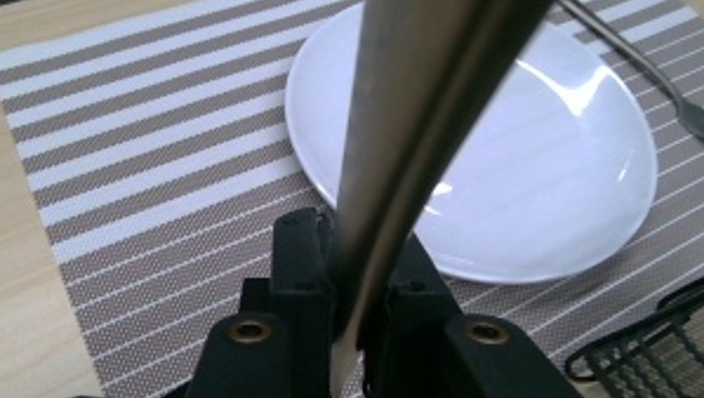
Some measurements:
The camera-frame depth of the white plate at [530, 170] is 289 mm.
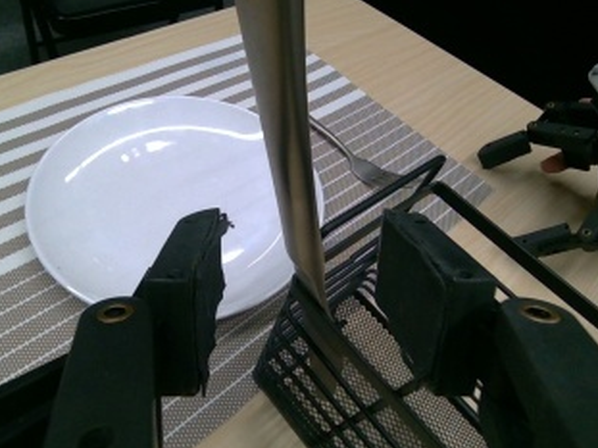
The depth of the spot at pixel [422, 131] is 405 mm.
